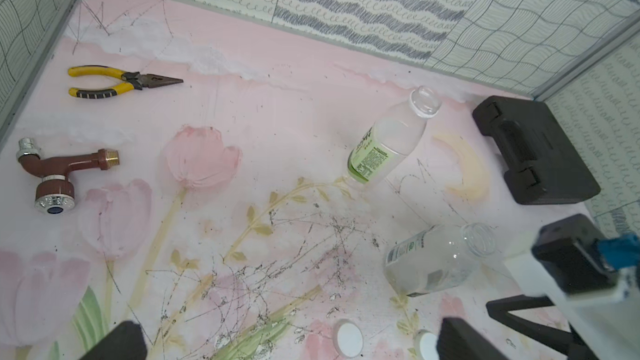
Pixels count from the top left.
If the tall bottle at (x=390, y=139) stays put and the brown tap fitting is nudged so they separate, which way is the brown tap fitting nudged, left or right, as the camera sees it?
Left.
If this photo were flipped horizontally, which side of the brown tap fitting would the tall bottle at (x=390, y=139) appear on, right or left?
Left.
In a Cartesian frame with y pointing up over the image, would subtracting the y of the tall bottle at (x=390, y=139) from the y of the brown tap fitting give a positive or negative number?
Negative.
